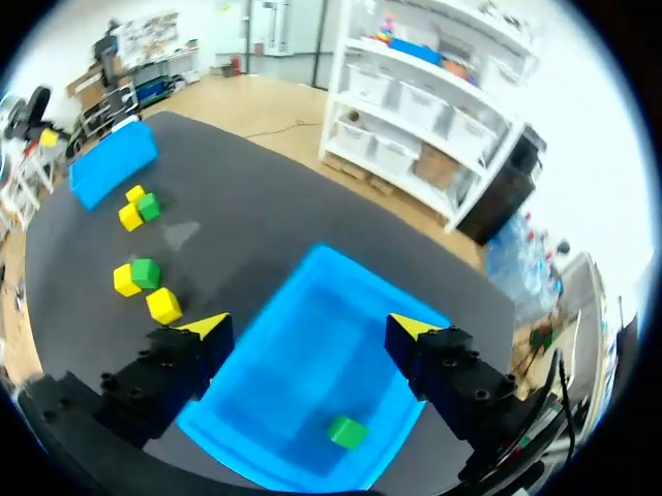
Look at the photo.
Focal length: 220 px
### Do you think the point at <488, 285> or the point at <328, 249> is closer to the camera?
the point at <328, 249>

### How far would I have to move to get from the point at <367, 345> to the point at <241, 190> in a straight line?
0.306 m

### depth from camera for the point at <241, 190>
0.351 m

